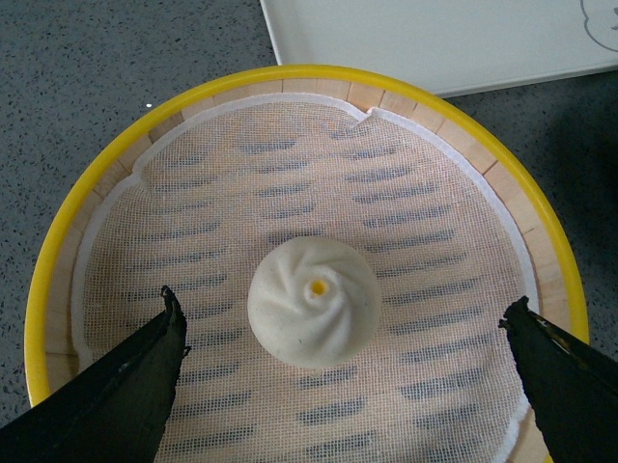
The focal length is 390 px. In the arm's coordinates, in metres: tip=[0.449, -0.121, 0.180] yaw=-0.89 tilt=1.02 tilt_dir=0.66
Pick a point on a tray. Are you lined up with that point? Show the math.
Tray: at (435, 40)
Spot straight below the gripper: (325, 357)
Offset right in the picture ≈ 0.086 m
Offset up in the picture ≈ 0.237 m
Picture right, in the arm's axes = (cos(yaw), sin(yaw)) = (cos(-0.89), sin(-0.89)) = (0.629, -0.777)
Picture up, in the arm's axes = (-sin(yaw), cos(yaw)) = (0.777, 0.629)
Move = offset right × picture right + offset up × picture up = 0.086 × (0.629, -0.777) + 0.237 × (0.777, 0.629) = (0.238, 0.082) m
New position = tip + move = (0.449, -0.121) + (0.238, 0.082) = (0.687, -0.039) m
Distance to move = √(0.238² + 0.082²) = 0.252 m
Lined up (within 0.02 m)? 0.252 ≥ 0.02, so no
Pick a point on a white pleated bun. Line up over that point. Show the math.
White pleated bun: at (314, 302)
Spot straight below the gripper: (325, 357)
Offset right in the picture ≈ -0.005 m
Offset up in the picture ≈ 0.018 m
Picture right, in the arm's axes = (cos(yaw), sin(yaw)) = (cos(-0.89), sin(-0.89)) = (0.629, -0.777)
Picture up, in the arm's axes = (-sin(yaw), cos(yaw)) = (0.777, 0.629)
Move = offset right × picture right + offset up × picture up = -0.005 × (0.629, -0.777) + 0.018 × (0.777, 0.629) = (0.011, 0.015) m
New position = tip + move = (0.449, -0.121) + (0.011, 0.015) = (0.460, -0.106) m
Distance to move = √(0.011² + 0.015²) = 0.019 m
Lined up to begin with (within 0.02 m)? 0.019 < 0.02, so yes
